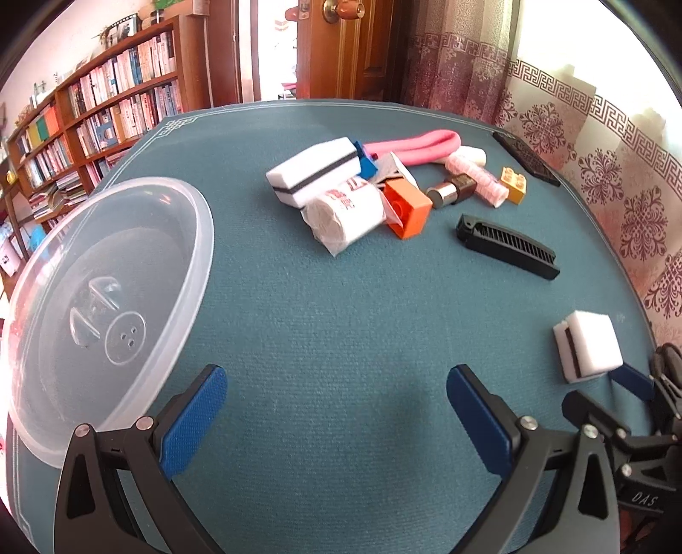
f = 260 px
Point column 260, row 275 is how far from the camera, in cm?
~16.1 cm.
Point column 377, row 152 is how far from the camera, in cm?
~22.4 cm.
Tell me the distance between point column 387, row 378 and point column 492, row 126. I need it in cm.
~61.2 cm.
